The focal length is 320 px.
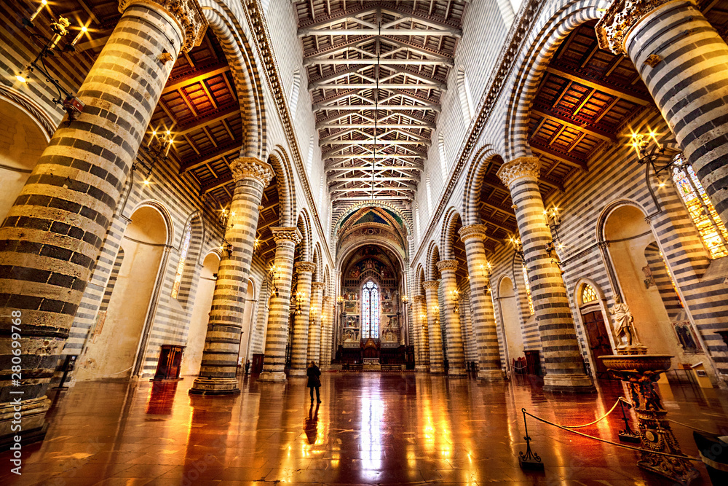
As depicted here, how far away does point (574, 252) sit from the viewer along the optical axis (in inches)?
539

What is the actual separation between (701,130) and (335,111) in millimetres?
19724

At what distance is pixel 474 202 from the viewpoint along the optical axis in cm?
1420

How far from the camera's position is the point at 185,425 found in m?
4.49

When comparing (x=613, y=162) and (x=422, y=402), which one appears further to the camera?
(x=613, y=162)

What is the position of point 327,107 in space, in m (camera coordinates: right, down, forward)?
(-2.21, -8.31, 19.38)

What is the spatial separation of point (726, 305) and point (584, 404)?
19.1ft

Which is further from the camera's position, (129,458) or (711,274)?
(711,274)

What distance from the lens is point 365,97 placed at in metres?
21.0

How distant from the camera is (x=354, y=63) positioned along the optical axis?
1775 cm

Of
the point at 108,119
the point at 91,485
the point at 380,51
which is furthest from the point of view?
the point at 380,51

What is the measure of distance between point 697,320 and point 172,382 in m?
17.1

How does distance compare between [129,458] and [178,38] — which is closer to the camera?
[129,458]

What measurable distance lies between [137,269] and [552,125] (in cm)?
1758

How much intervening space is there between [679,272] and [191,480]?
42.5ft

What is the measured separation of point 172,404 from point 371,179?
21802 millimetres

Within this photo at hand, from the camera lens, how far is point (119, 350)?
39.6 ft

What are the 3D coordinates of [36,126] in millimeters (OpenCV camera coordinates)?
(-8120, -2890, 7836)

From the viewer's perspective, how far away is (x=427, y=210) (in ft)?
76.2

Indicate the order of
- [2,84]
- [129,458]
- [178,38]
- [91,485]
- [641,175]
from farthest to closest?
[641,175]
[2,84]
[178,38]
[129,458]
[91,485]

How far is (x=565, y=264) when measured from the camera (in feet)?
47.1

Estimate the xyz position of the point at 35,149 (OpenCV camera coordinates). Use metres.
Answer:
(-8.64, -2.45, 8.30)

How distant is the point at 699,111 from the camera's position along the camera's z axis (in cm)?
473
